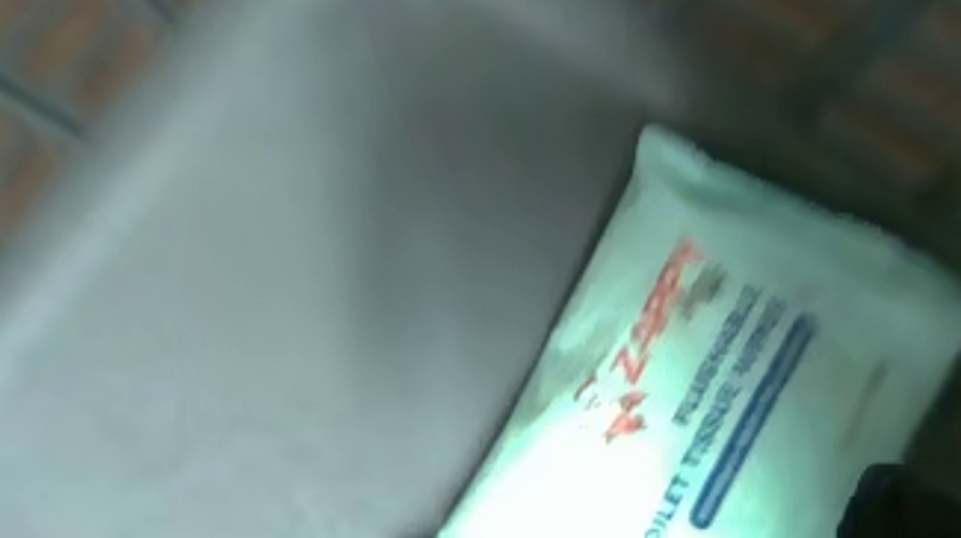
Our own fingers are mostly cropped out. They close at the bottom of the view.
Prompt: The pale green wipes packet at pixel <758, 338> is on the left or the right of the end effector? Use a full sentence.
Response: With respect to the fingers, the pale green wipes packet at pixel <758, 338> is located on the right.

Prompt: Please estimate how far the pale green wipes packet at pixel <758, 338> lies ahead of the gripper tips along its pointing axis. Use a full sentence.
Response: To be level with the pale green wipes packet at pixel <758, 338>, the gripper must still advance 10.3 centimetres.

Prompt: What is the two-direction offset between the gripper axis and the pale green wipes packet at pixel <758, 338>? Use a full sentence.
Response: The in-plane displacement from the gripper axis to the pale green wipes packet at pixel <758, 338> amounts to 8.6 centimetres to the right and 5.1 centimetres down.

